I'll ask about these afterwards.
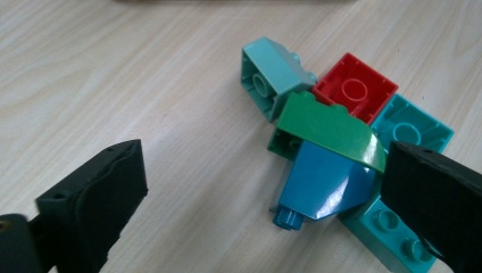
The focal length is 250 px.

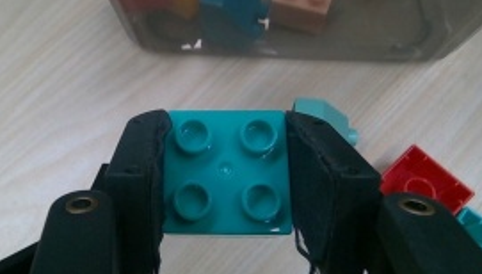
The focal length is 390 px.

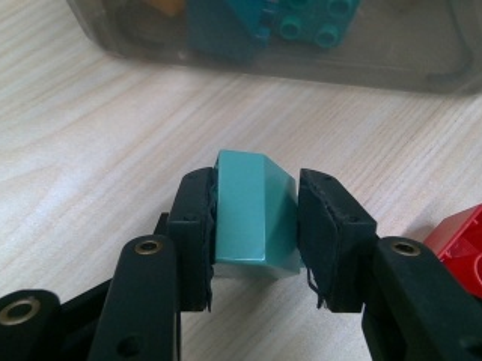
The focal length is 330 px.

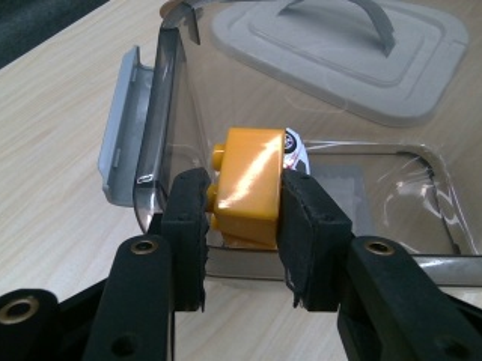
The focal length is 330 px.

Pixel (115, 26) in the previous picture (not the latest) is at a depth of 4.9 in.
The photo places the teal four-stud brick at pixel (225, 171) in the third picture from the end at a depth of 4.0 in.
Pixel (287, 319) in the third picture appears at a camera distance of 4.4 in.
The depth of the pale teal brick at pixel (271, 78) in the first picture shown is 4.5 in.
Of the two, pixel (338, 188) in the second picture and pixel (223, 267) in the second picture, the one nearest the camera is pixel (338, 188) in the second picture.
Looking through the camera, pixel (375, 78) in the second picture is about 9.1 in away.
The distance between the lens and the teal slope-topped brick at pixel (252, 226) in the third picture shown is 3.4 in.
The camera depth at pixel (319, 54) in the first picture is 6.2 in.
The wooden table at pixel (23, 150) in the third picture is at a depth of 5.0 in.
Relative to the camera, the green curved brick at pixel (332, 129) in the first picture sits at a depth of 4.2 in.
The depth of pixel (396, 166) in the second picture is 7.3 in.
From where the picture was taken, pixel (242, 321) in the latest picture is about 8.8 in away.
